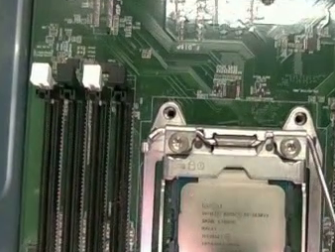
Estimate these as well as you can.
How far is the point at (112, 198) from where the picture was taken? ~17.0 centimeters
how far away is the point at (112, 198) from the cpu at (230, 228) ~5.1 centimeters
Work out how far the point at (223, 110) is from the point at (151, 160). ~3.7 centimeters
